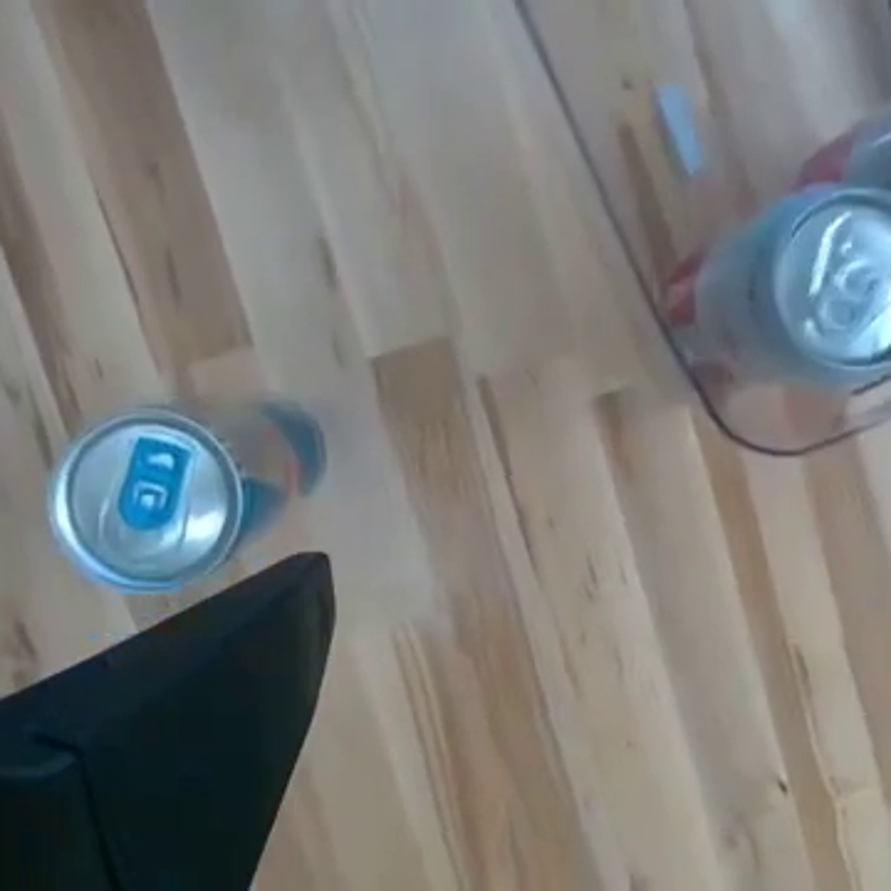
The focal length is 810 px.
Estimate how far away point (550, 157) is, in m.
0.354
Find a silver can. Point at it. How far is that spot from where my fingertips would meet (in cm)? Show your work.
Where the fingertips would meet: at (628, 584), depth ~ 10.9 cm
Silver can: at (808, 300), depth ~ 24.2 cm
Forward = object depth - fingertip depth = 24.2 - 10.9 = 13.3 cm
Right of the fingertips ~ 6.7 cm
Down from the fingertips ~ -6.3 cm
Total distance = sqrt(forward**2 + right**2 + down**2) = sqrt(13.3**2 + 6.7**2 + (-6.3)**2) = 16.2 cm
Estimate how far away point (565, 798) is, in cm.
38.0
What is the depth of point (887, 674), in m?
0.391
